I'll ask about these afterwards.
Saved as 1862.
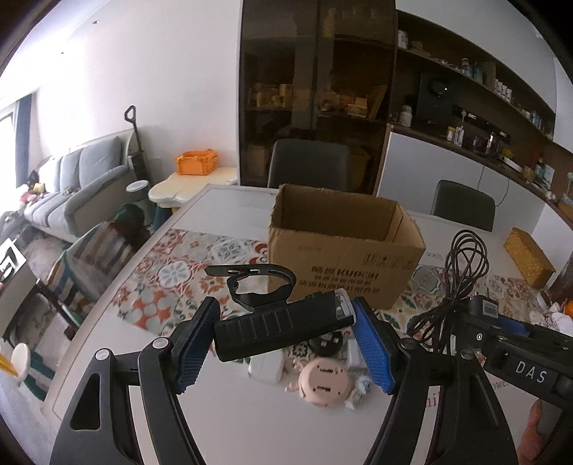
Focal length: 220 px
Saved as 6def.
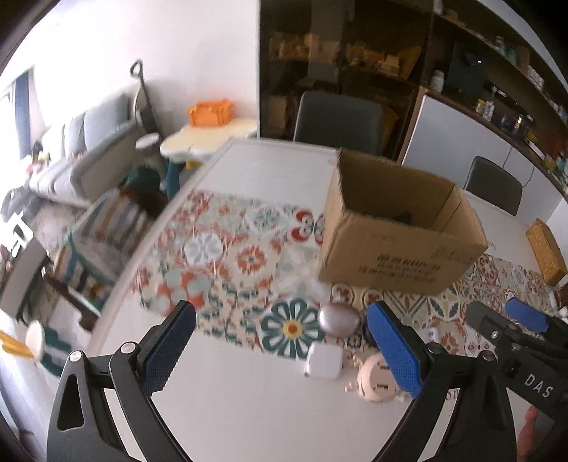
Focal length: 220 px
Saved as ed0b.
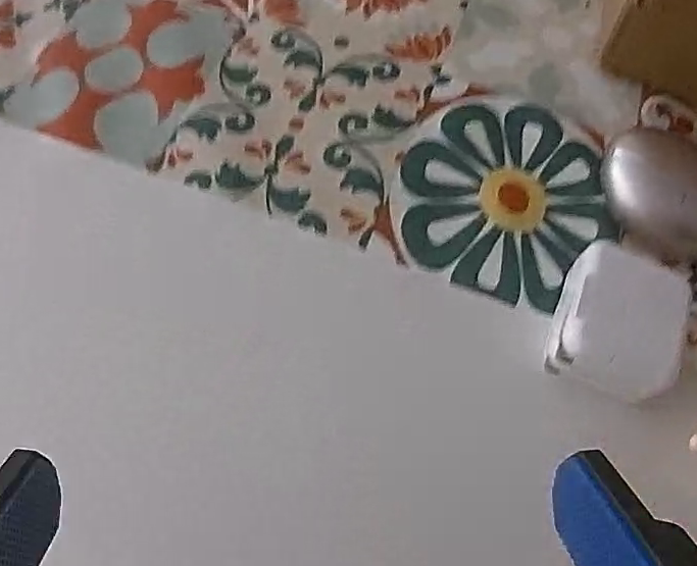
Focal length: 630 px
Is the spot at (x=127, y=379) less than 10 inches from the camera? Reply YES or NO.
YES
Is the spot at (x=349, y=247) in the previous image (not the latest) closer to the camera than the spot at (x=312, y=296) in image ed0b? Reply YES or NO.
NO
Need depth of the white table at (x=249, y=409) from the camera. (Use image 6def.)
Around 8.4 inches
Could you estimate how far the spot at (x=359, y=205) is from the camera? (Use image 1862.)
Around 15.4 inches
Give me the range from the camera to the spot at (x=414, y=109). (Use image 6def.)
Around 31.3 inches
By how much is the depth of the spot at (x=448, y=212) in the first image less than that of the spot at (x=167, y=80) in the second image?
22.5 inches
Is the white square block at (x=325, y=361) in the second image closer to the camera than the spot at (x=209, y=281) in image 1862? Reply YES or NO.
YES
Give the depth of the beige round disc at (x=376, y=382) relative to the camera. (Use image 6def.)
Around 8.1 inches
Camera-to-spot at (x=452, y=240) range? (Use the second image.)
Around 8.0 inches
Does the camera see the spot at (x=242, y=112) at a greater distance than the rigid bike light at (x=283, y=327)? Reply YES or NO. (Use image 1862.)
YES
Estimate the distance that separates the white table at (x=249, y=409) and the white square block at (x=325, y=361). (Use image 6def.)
Around 4.6 inches
